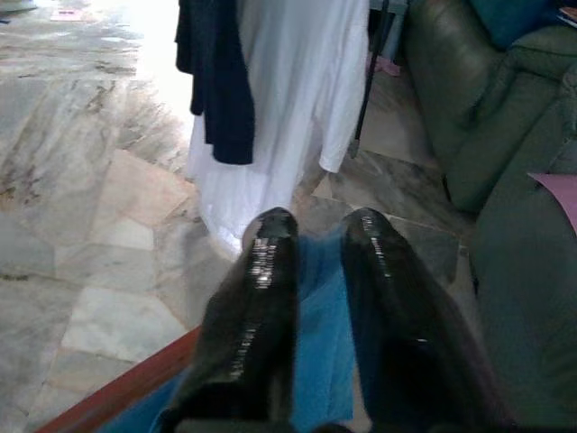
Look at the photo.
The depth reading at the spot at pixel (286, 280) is 2.7 in.
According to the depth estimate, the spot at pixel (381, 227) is 3.3 in from the camera.
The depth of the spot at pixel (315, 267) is 4.0 in.
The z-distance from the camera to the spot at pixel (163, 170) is 44.8 in.
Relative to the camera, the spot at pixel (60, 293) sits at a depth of 33.3 in.
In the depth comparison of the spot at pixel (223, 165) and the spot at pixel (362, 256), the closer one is the spot at pixel (362, 256).
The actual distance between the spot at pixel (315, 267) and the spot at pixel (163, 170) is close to 44.2 in.
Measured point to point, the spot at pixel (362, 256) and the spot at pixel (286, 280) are 0.7 in apart.
